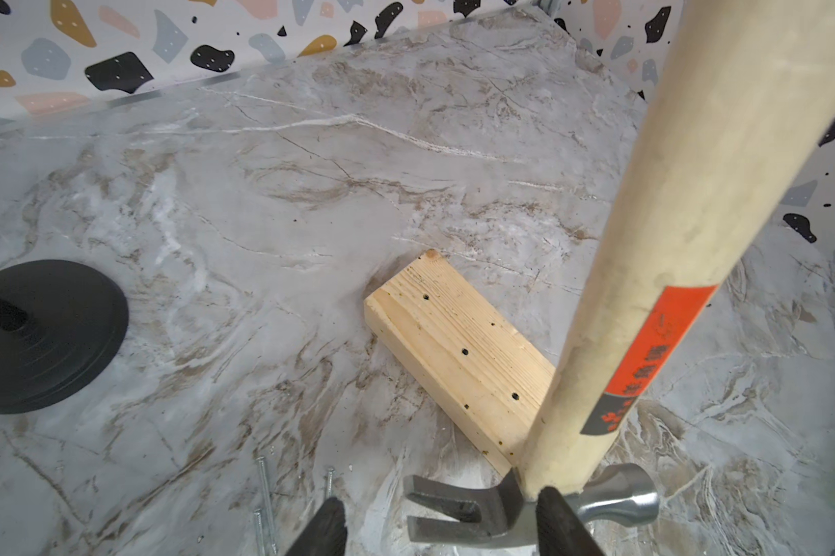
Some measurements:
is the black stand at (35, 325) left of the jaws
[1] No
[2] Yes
2

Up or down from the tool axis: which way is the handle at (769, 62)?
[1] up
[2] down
1

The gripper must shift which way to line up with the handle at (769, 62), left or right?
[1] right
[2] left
1

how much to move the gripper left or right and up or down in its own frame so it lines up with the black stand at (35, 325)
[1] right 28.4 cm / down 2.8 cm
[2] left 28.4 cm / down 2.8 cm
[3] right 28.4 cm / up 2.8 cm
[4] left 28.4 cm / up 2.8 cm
2

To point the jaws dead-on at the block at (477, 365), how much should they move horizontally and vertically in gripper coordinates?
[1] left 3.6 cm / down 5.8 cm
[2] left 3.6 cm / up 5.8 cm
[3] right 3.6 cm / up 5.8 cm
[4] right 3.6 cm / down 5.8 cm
4

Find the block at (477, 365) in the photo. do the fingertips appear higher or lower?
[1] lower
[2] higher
1

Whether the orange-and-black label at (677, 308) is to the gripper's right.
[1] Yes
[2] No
1

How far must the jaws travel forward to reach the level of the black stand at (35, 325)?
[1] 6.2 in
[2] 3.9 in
1

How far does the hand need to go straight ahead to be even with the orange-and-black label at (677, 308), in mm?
20 mm

